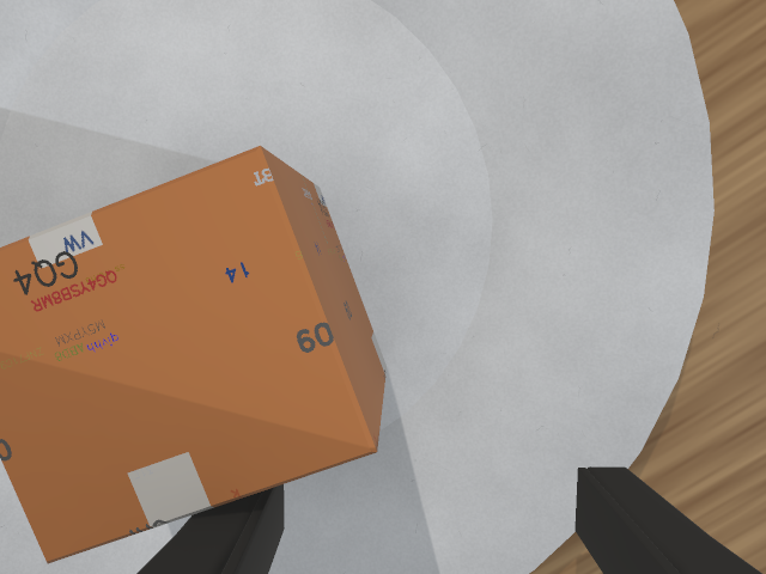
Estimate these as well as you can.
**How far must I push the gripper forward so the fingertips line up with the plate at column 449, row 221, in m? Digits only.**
0.034

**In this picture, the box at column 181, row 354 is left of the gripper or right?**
left

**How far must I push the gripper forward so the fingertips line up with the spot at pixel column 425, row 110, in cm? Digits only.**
3.5

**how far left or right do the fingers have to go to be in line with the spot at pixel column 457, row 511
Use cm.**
right 1.1

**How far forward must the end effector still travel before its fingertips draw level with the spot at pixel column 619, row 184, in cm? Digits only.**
2.5

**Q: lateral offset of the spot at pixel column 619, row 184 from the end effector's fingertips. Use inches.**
right 2.0

